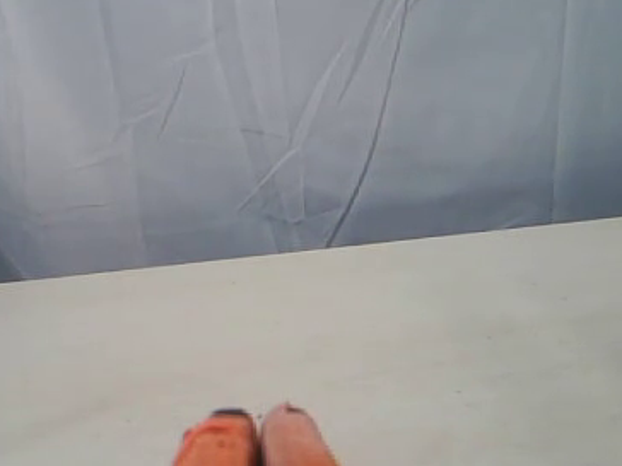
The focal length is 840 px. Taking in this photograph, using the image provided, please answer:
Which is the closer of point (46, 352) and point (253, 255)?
point (46, 352)

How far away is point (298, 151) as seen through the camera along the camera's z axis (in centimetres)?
76.2

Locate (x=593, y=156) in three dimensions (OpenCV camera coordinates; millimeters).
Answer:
(259, -71, 802)

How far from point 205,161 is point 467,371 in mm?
326

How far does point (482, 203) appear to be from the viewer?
806 millimetres

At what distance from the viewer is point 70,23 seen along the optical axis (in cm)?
68.5

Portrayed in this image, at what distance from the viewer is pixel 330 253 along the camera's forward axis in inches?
27.85

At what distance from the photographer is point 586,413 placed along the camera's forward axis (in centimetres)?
49.5

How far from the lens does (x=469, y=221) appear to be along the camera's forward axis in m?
0.811

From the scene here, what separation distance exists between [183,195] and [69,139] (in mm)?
113

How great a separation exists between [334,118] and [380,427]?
341 millimetres

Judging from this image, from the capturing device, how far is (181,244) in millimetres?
786

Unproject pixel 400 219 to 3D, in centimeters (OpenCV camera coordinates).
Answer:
(8.4, -1.3, 80.3)

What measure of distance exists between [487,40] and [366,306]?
0.897ft

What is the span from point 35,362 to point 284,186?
29.6cm

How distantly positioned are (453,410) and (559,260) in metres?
0.225

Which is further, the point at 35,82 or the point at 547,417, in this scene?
the point at 35,82

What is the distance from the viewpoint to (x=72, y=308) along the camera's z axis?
0.639 m

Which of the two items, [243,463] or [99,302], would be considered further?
[99,302]

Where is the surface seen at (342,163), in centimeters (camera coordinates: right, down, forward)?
(2.9, -6.4, 77.1)

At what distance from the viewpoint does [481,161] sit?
788 millimetres

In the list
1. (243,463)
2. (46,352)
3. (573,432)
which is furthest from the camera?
(46,352)

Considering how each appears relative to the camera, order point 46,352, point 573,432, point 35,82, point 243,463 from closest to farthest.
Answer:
point 243,463, point 573,432, point 46,352, point 35,82
